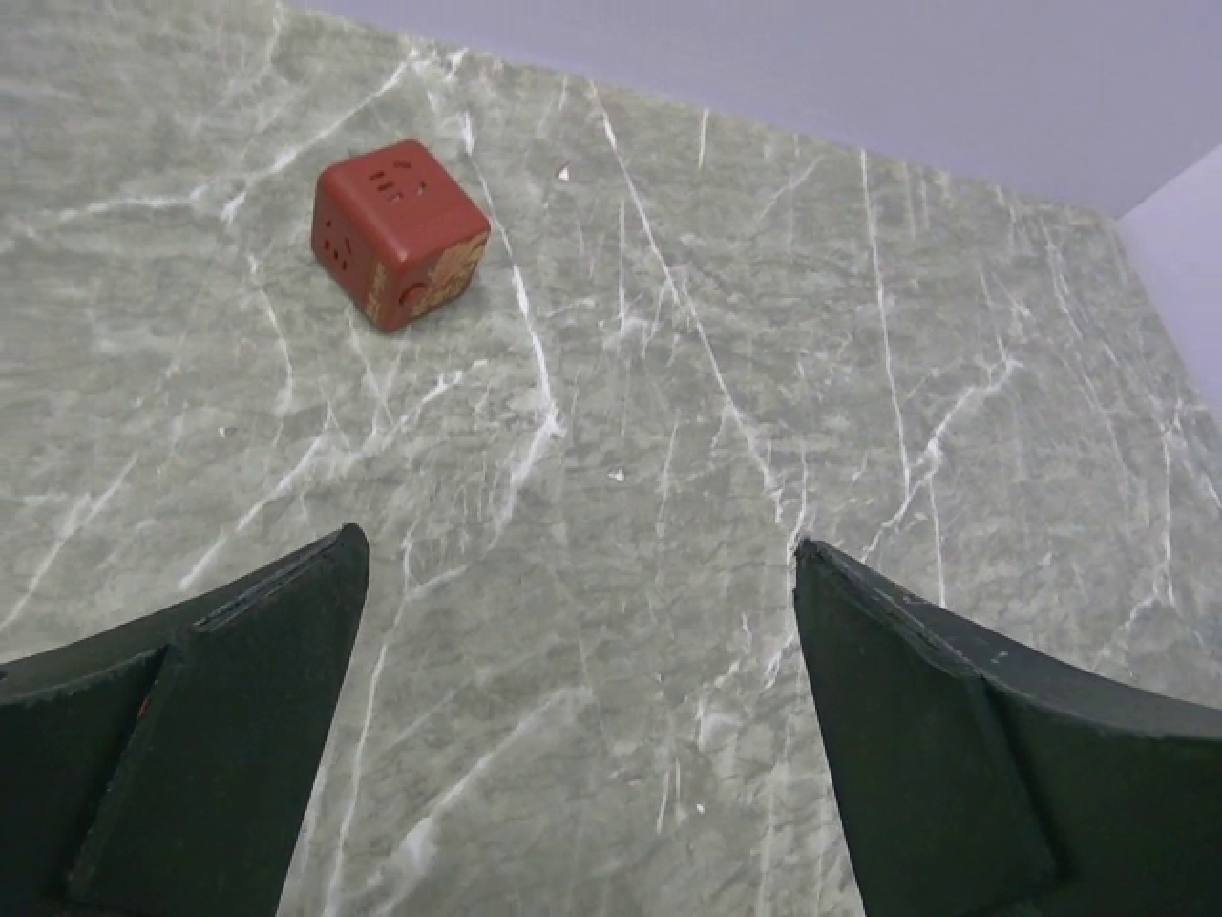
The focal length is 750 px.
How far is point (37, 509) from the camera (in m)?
0.27
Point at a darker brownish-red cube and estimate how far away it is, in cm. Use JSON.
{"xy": [401, 234], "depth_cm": 31.5}
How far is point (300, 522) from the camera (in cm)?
30.5
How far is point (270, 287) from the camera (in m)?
0.34
